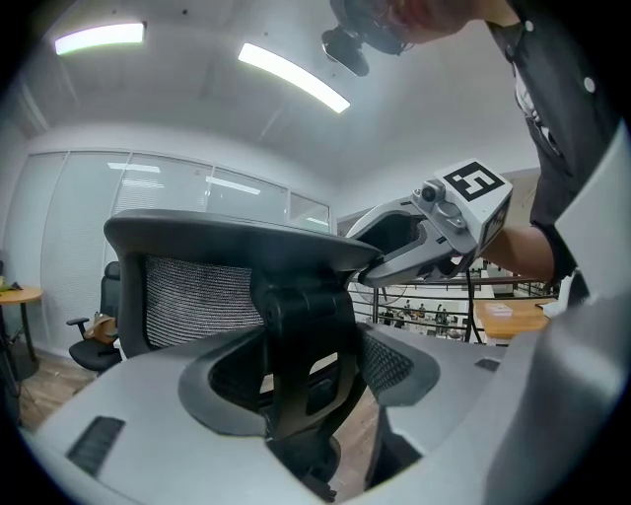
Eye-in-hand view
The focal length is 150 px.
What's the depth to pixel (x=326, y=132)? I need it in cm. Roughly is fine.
216 centimeters
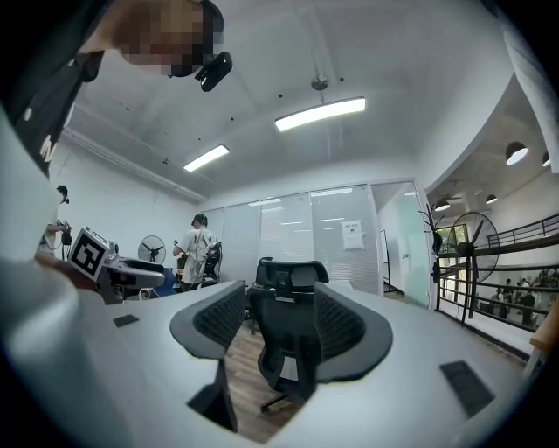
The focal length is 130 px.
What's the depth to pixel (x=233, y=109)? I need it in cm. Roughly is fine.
211 centimeters
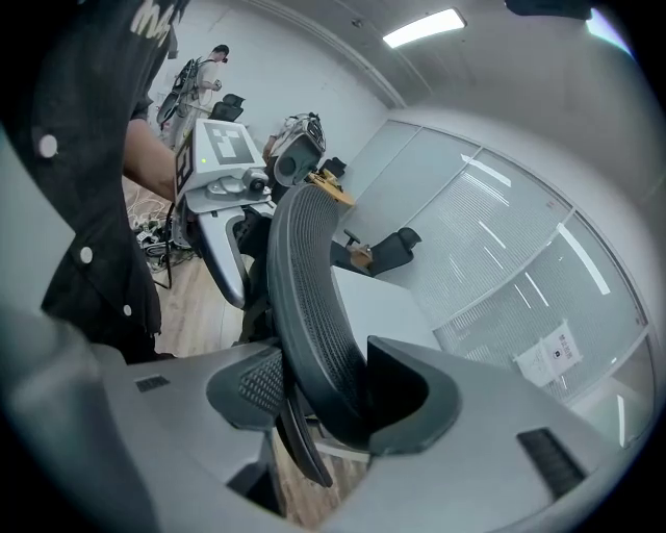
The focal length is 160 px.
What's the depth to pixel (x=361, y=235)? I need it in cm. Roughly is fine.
241 centimeters
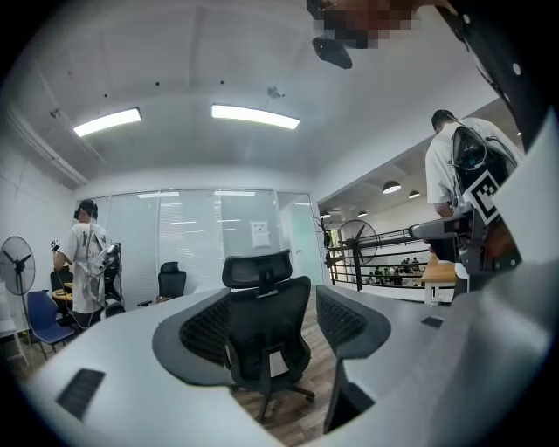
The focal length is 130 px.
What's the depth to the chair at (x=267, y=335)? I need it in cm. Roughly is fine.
57 centimeters
